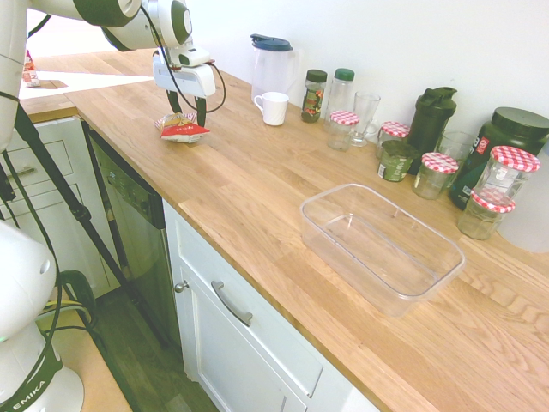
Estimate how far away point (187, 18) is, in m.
0.719
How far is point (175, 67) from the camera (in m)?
0.834
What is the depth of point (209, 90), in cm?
83.6
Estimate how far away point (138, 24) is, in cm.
67.9
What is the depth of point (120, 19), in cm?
36.5
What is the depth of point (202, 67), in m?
0.811
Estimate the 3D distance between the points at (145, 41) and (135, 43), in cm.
2.1
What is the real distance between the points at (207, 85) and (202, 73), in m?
0.031
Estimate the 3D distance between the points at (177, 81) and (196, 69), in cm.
9.5
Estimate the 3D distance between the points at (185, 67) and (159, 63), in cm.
11.3
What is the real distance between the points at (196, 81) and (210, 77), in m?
0.038
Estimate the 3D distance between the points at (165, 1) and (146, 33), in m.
0.074
